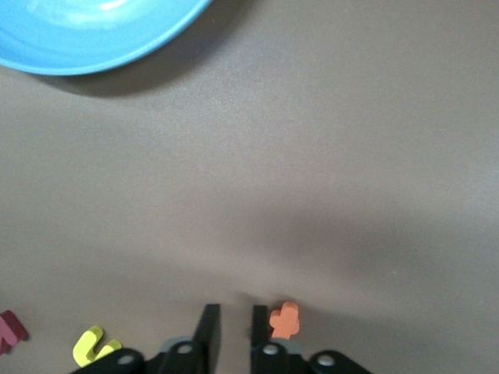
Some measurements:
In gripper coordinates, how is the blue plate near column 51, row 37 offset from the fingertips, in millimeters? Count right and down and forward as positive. (-100, -147, 28)
